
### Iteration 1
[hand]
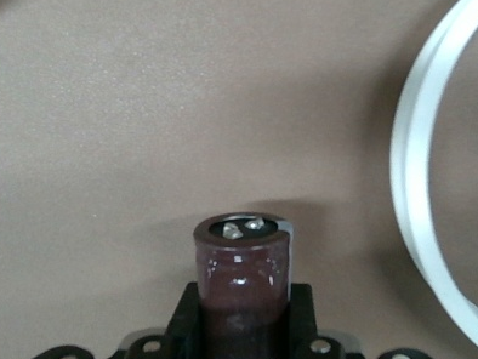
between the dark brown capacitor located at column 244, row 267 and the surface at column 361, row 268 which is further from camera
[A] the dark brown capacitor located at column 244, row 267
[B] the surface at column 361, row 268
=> [B]
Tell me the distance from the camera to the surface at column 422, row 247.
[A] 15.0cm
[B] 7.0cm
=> [A]
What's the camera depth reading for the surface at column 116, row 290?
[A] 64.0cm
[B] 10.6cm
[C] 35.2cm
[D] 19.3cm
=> [D]

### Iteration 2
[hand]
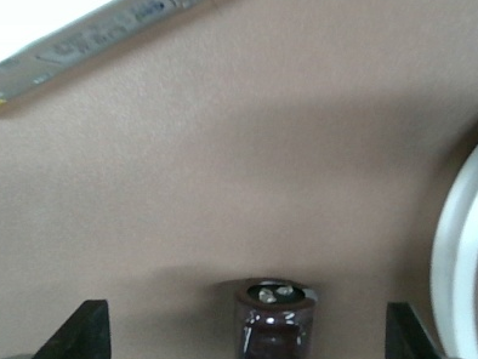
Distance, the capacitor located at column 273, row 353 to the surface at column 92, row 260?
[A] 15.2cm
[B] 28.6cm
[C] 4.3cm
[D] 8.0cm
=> [D]
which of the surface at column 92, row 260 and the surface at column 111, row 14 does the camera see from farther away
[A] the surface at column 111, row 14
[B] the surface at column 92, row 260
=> [B]
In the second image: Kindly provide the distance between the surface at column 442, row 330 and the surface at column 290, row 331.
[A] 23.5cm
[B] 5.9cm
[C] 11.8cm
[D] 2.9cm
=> [B]
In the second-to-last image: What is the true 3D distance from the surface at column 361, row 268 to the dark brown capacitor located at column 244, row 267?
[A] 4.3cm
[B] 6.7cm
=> [B]
